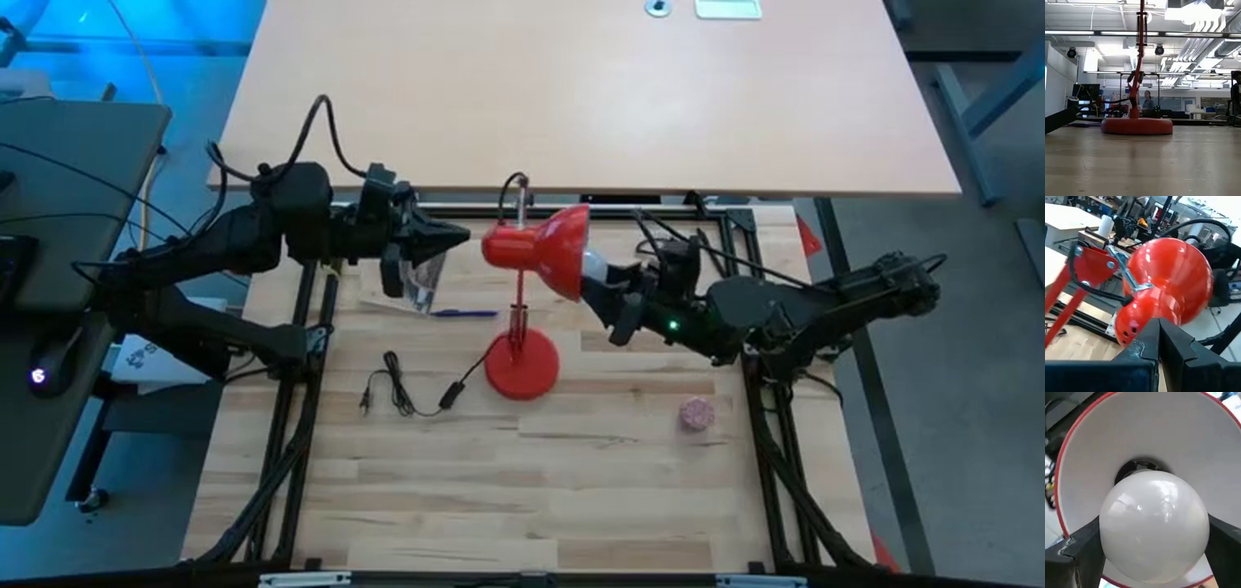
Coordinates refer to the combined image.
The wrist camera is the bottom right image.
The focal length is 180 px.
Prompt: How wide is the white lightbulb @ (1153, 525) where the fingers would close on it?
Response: The white lightbulb @ (1153, 525): about 54mm.

